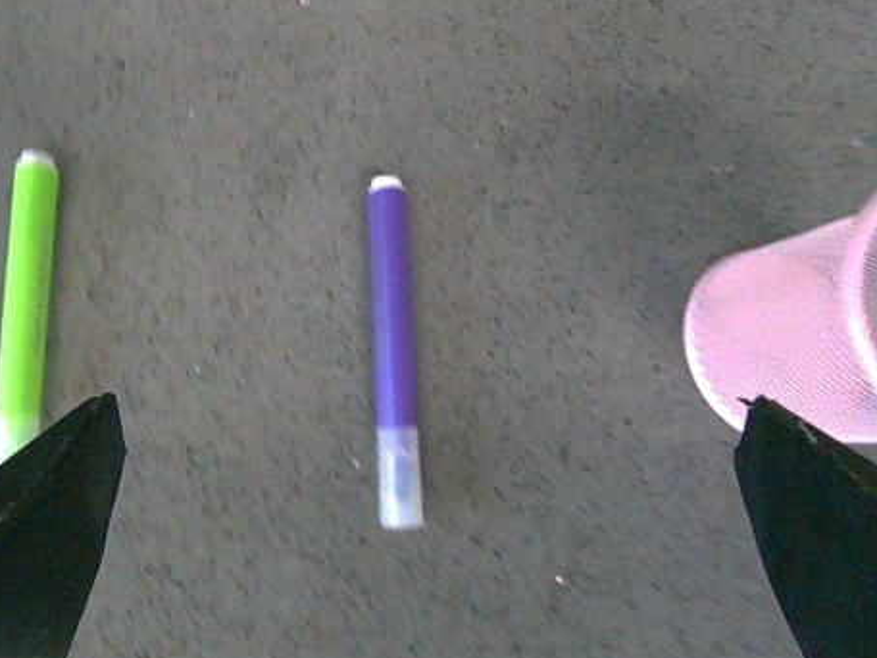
Is the cup leftwards compared to the claw? True or false? -> false
Check the distance from my fingertips to the purple pen. -> 7.4 inches
Still short of the cup after the jaws advance 7.3 inches straight ahead? True or false? -> false
